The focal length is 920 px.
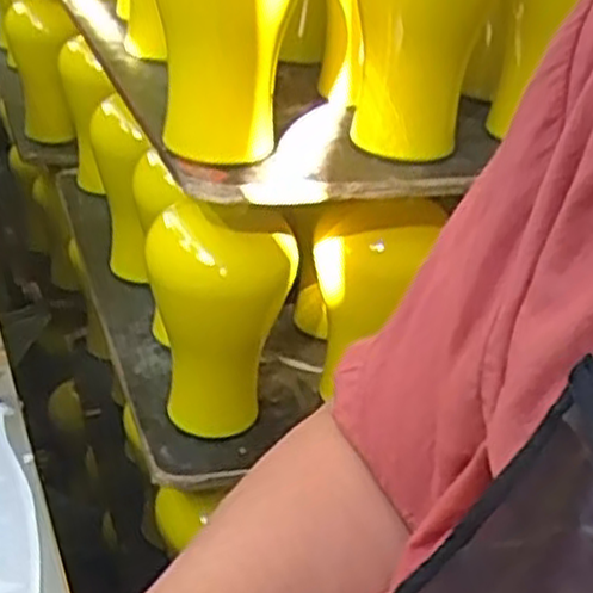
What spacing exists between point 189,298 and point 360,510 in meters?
0.302

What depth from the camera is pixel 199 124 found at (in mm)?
575

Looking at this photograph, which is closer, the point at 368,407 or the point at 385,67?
the point at 368,407

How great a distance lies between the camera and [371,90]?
59.7 cm

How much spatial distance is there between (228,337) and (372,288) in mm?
118

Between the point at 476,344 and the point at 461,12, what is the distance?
342 millimetres

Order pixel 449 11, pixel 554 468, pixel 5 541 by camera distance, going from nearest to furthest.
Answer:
1. pixel 554 468
2. pixel 5 541
3. pixel 449 11

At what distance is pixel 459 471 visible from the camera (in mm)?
291

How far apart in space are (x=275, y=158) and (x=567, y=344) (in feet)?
1.199

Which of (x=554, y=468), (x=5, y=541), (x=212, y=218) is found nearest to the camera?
(x=554, y=468)

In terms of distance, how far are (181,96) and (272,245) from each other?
117mm

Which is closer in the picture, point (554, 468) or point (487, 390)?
point (554, 468)

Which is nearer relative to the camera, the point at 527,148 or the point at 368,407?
the point at 527,148

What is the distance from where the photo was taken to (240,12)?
553 mm

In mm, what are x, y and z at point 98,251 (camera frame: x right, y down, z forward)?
(-221, -50, 1018)

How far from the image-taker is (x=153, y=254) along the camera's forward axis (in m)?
0.649

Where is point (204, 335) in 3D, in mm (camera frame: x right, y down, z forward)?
(-64, 28, 637)

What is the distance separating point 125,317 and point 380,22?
40.8 centimetres

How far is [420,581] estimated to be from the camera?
0.268 metres

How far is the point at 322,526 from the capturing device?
1.122ft

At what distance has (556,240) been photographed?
245mm

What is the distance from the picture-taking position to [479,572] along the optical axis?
0.240 m

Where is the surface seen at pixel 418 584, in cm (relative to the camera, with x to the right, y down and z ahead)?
(3.6, 8.5, 26.8)
